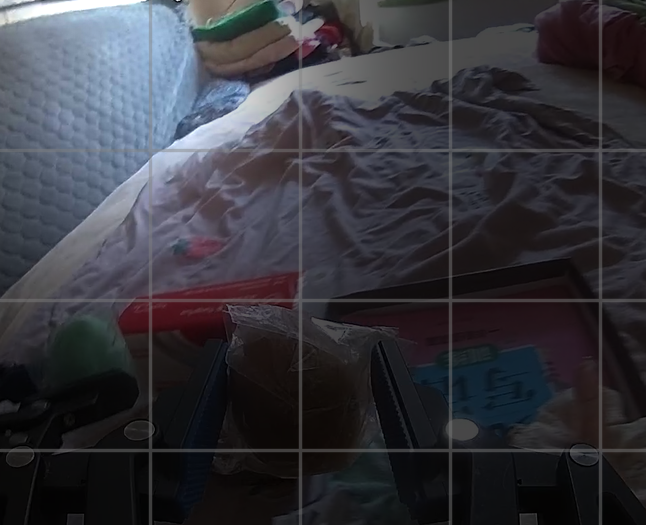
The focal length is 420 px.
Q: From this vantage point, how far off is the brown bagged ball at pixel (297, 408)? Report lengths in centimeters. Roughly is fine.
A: approximately 10cm
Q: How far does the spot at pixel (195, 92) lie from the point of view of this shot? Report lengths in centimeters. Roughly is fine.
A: approximately 157cm
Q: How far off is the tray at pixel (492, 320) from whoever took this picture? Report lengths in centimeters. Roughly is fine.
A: approximately 33cm
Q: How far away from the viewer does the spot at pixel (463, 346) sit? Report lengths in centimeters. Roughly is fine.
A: approximately 32cm
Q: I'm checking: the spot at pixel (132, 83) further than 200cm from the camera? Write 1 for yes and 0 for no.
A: 0
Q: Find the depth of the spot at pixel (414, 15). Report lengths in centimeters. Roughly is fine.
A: approximately 250cm
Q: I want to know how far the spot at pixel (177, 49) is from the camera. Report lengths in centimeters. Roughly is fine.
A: approximately 150cm
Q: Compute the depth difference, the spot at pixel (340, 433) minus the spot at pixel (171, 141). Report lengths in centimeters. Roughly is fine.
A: approximately -122cm
